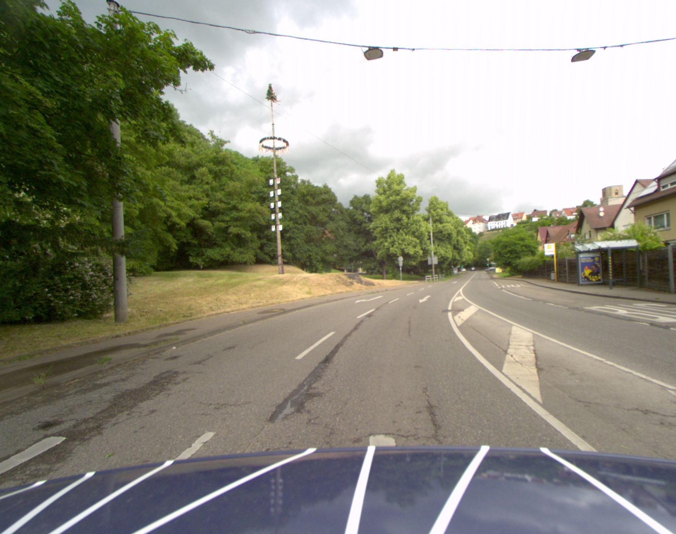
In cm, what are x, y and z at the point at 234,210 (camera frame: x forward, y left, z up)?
(3962, 1140, 628)

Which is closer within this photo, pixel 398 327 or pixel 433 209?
pixel 398 327

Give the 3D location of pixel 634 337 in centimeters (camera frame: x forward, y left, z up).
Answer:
(722, -703, -165)

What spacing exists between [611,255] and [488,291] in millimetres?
7981

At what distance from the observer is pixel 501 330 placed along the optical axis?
28.8 ft

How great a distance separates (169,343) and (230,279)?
63.6 ft

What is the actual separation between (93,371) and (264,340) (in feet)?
12.2

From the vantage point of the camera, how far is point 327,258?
72.8 meters

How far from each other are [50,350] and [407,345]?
8136mm

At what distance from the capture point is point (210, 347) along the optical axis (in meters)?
8.44

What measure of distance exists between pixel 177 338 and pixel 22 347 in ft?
10.1

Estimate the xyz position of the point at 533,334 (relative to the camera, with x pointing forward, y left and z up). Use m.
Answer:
(8.15, -5.05, -1.73)

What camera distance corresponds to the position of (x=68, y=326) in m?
10.9

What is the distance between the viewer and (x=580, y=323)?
30.5 feet

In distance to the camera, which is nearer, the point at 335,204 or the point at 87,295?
the point at 87,295

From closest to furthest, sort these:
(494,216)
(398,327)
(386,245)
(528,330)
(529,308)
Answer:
1. (528,330)
2. (398,327)
3. (529,308)
4. (494,216)
5. (386,245)

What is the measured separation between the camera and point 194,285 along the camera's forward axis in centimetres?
2235

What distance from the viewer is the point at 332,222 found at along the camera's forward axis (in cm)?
6142

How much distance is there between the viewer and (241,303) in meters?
16.8

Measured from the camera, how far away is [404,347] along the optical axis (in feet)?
24.2

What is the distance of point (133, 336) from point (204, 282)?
48.9 feet

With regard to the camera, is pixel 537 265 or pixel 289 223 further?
pixel 289 223

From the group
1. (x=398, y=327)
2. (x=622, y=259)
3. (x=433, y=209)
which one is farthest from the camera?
(x=433, y=209)
